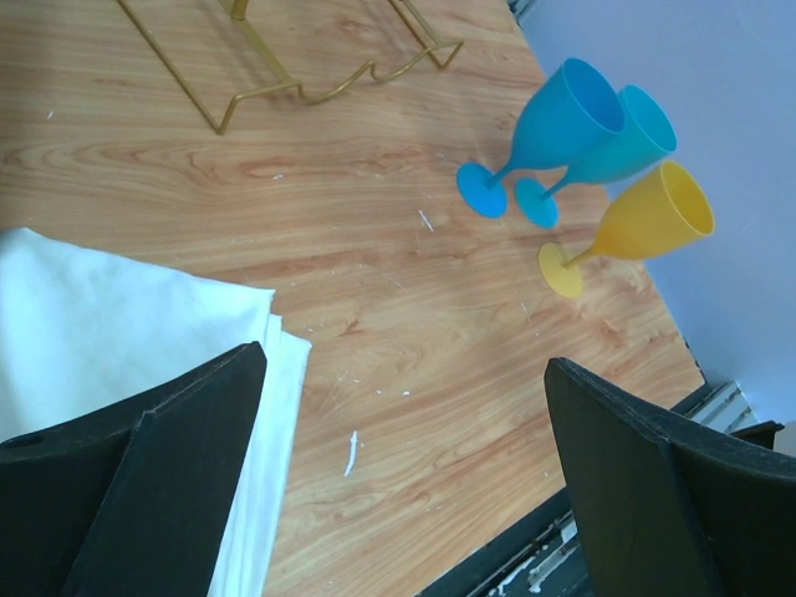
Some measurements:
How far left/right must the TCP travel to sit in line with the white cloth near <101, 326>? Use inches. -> left by 7.4 in
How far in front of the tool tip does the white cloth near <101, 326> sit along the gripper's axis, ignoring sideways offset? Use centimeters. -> 9.3 cm
